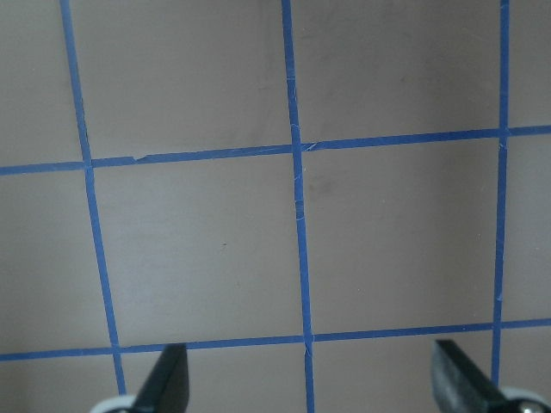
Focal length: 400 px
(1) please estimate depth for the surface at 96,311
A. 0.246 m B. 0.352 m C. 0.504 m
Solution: C
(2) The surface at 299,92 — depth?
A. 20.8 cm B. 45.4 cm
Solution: B
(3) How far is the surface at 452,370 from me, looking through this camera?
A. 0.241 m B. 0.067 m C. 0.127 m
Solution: C
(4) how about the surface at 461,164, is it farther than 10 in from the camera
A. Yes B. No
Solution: A
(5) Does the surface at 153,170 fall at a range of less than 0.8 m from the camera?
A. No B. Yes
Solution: B
